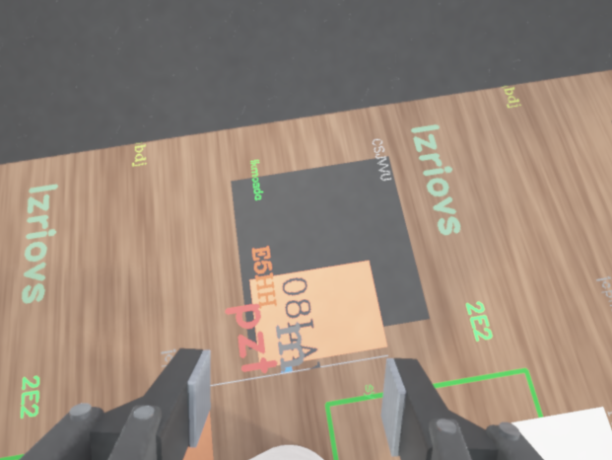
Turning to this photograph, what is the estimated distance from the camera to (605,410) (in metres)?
0.205

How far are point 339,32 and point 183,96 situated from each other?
1.726 ft

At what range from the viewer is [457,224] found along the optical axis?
0.238 metres

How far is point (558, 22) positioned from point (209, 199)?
4.814 ft

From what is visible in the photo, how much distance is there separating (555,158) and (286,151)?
0.166 meters

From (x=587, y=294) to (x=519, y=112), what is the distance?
0.119 m

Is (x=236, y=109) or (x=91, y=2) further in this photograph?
(x=91, y=2)

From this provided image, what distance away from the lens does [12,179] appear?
0.841ft

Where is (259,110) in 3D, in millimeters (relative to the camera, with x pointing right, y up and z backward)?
(-137, 354, -1198)

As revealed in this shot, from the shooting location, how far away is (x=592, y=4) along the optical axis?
1284mm

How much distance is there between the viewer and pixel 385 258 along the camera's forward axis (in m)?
0.233

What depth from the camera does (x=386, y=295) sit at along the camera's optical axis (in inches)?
8.91

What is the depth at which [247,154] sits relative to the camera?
25.7 centimetres

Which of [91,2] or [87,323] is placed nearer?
[87,323]

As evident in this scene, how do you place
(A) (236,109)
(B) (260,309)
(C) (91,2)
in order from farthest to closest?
(C) (91,2), (A) (236,109), (B) (260,309)

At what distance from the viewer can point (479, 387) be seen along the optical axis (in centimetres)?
21.0

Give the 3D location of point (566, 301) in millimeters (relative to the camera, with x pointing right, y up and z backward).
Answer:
(143, -39, -222)

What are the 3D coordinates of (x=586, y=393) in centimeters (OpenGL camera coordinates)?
(14.4, -8.3, -20.8)

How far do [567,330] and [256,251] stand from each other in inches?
6.88

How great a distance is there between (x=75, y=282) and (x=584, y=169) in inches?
12.21

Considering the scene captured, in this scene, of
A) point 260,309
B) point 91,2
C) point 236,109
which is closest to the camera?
point 260,309

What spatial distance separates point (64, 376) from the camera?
0.218m
